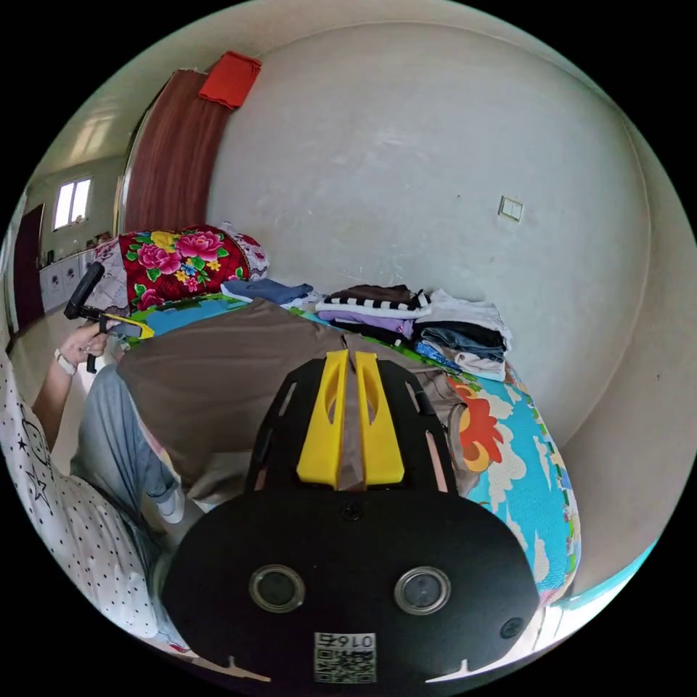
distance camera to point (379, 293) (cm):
92.4
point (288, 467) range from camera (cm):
6.0
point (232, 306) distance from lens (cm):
87.4
